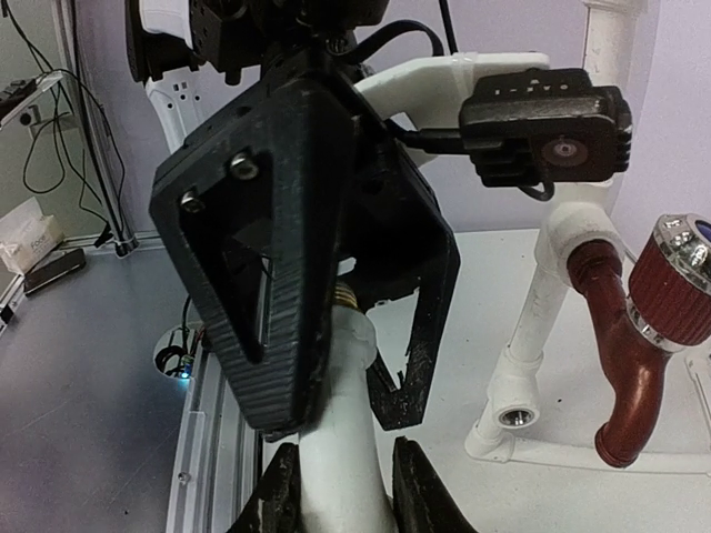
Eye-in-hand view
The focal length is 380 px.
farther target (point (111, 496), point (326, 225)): point (111, 496)
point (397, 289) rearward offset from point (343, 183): 39 mm
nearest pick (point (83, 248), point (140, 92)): point (140, 92)
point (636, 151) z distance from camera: 629 mm
